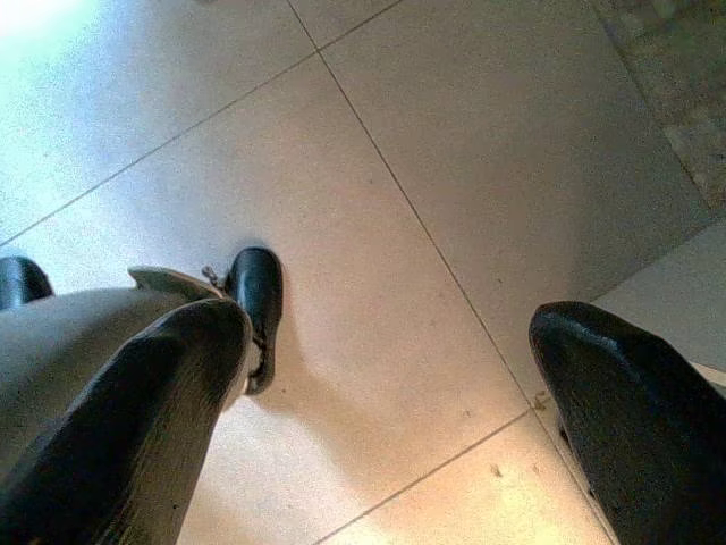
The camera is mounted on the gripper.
Give me the range from the camera to the spot at pixel (295, 526).
Answer:
67.4 cm
How far away from the viewer does the spot at pixel (403, 55) sit?
Answer:
61.1 cm
How far is the spot at pixel (698, 214) from me, looking through this camera?
Answer:
66.4 cm
depth of the spot at pixel (212, 107) relative to the spot at pixel (166, 367), how much more
Answer:
53.4 cm
In the actual world, the spot at pixel (640, 514) is how far from the spot at pixel (403, 55)?
Answer:
63.3 cm
In this photo, does the spot at pixel (640, 514) lie less than 4 cm from the point the shot was taken from? True or false?
Answer:
false
Work out how far the spot at pixel (154, 414) is from the camera's viewpoint.
Answer:
6.4 cm
